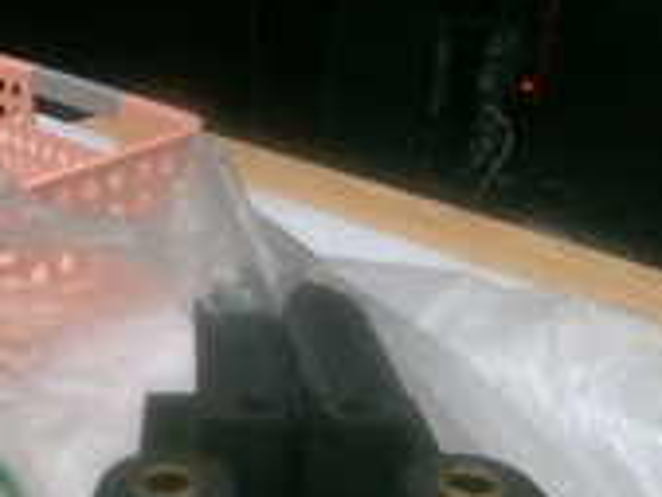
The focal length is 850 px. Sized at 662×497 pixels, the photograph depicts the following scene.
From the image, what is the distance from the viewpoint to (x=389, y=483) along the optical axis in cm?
7.9

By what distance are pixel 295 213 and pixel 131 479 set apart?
18.50 inches

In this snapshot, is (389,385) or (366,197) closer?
(389,385)

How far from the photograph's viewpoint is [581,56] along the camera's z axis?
2.015 metres

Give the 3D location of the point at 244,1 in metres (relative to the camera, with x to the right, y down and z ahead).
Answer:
(-0.161, -0.444, 1.579)

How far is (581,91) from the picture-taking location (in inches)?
79.77

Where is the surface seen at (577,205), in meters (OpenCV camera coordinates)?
(0.549, -0.092, 2.056)

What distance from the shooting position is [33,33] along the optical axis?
1.278 metres

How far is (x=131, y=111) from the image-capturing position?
428 mm

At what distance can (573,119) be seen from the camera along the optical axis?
80.59 inches

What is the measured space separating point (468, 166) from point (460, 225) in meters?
1.601

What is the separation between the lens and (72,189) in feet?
1.168

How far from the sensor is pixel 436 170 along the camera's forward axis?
1.940 m

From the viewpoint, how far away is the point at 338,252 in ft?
1.608

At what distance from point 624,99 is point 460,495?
1.979 meters

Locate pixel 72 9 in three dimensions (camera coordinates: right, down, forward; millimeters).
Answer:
(-412, -380, 1346)

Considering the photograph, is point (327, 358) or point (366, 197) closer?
point (327, 358)

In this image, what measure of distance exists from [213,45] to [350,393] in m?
1.558

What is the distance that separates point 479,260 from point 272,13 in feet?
3.960

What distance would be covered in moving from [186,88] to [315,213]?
1.108 meters
